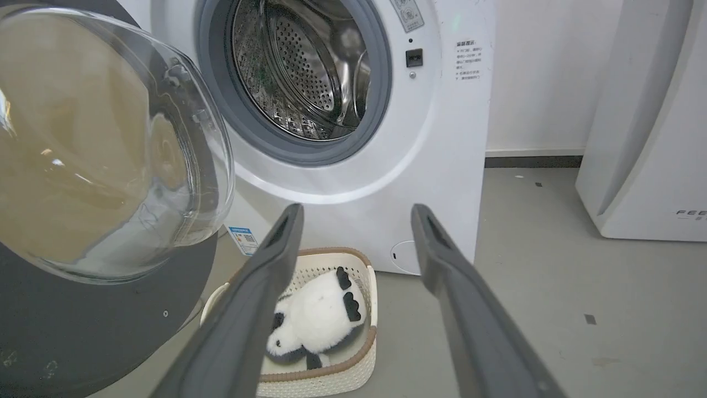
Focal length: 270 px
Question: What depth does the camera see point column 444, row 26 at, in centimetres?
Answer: Around 32.4 cm.

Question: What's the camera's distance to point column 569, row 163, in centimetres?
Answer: That's 86.0 cm.

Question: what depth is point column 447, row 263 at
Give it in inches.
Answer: The camera is 3.2 in from point column 447, row 263.

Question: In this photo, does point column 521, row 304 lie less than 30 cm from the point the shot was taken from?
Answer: No.

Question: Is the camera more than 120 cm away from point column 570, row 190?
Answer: No.

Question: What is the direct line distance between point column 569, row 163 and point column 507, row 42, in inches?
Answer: Looks like 17.3 in.

